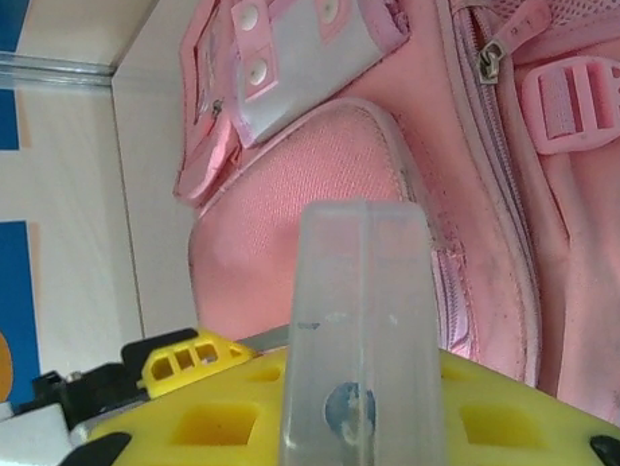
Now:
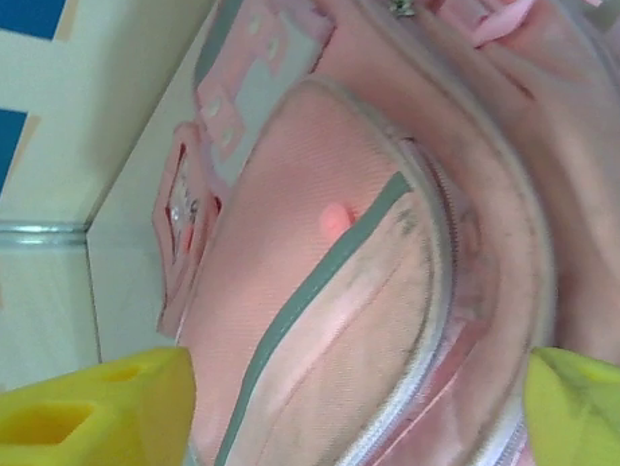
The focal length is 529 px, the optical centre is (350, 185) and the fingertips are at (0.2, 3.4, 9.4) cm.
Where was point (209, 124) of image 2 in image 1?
[240, 37]
